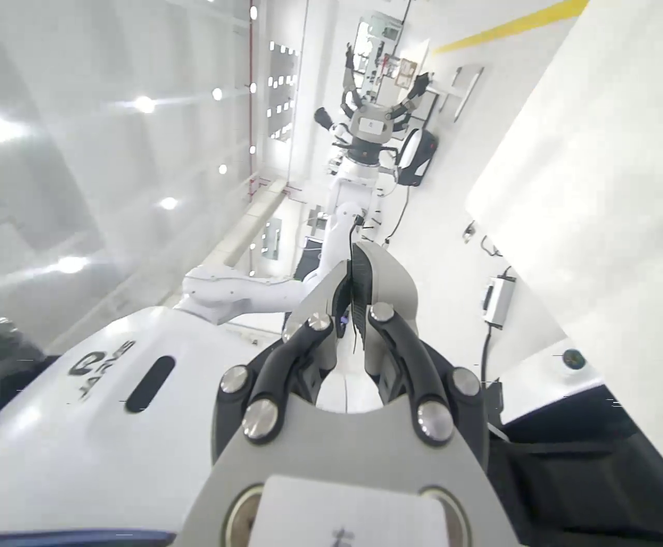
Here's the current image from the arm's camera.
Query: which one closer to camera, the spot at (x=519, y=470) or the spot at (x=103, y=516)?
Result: spot at (x=103, y=516)
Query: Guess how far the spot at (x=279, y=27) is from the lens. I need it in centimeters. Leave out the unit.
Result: 569.9
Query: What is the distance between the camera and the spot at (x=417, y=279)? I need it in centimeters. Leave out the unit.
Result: 247.0
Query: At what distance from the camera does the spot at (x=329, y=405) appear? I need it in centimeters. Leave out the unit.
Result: 35.3
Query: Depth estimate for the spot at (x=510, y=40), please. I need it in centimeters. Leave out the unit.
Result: 189.2
